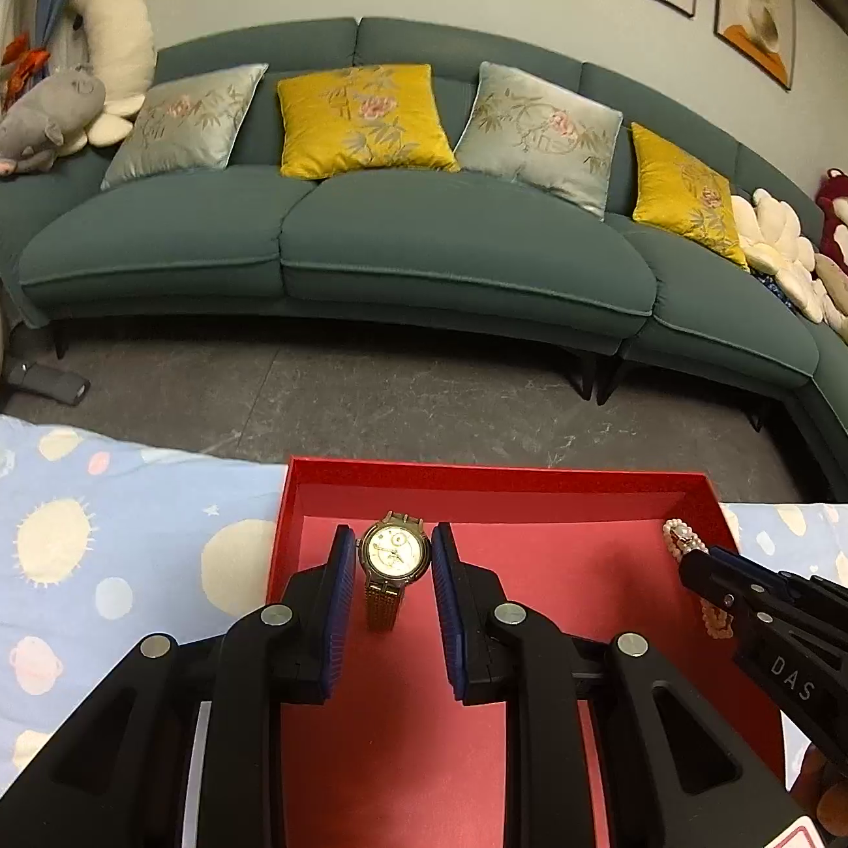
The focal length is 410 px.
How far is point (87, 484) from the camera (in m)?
0.202
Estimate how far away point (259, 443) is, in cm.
74.0
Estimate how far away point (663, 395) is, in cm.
97.4
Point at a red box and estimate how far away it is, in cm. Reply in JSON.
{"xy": [393, 764], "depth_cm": 13.1}
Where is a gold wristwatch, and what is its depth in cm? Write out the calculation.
Position in the image: (393, 548)
Edge pixels: (365, 574), (427, 566)
Size in the image = √((427 − 365)² + (574 − 566)²) = 63 px
Actual size ≈ 1.7 cm
Depth = focal length × actual size / size in the image = 410 × 1.7 / 63 = 11.1 cm
